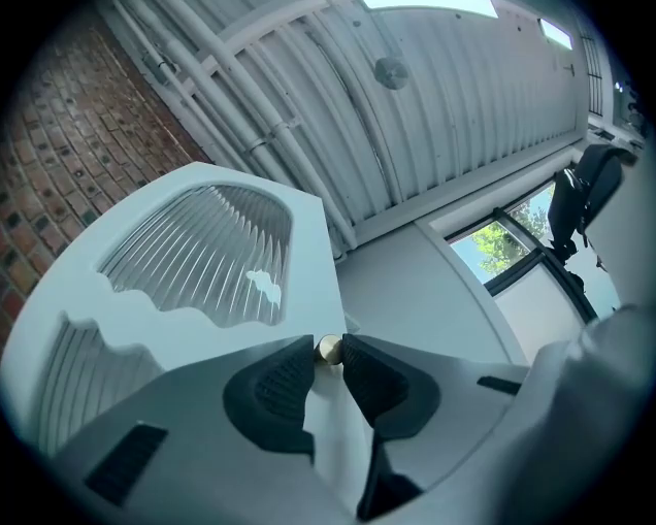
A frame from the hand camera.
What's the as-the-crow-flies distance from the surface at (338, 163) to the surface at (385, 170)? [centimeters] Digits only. 44.7
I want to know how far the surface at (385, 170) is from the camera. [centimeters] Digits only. 127.4
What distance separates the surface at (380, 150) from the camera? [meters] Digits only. 1.131
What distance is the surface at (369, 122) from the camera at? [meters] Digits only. 0.970
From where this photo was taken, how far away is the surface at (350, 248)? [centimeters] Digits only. 130.6
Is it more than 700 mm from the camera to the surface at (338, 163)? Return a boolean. true
